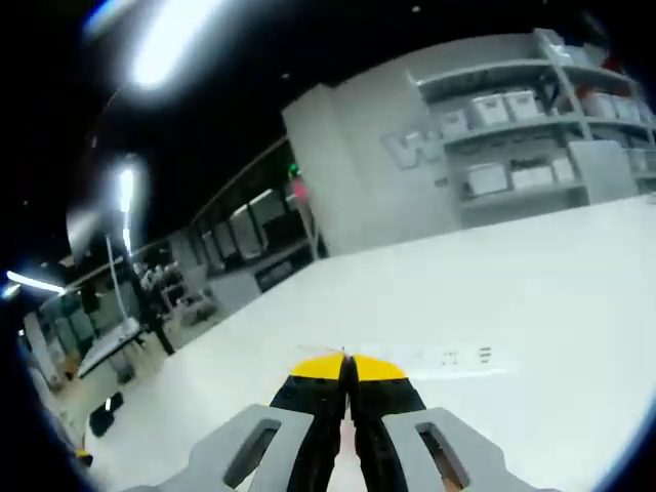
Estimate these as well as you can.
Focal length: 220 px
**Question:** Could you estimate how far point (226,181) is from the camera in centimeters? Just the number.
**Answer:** 385

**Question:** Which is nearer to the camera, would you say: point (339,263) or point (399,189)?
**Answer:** point (339,263)

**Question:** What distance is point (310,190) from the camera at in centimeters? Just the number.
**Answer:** 287

